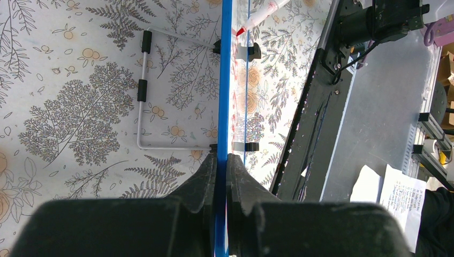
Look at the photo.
My fingers vs the marker: how far apart, left to right? Measure in inches. Roughly is fine. Tell me briefly.
Probably 1 inch right.
How far does the TCP still need to travel forward to reach the level of the marker? Measure in inches. Roughly is fine. Tell me briefly.
The marker is 4 inches ahead.
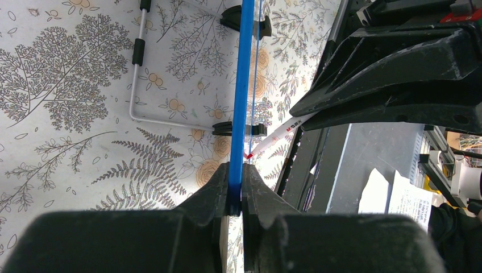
My fingers vs the marker: how far apart, left to right? Measure in inches. Roughly is fine. Tell me briefly.
Probably 2 inches right.
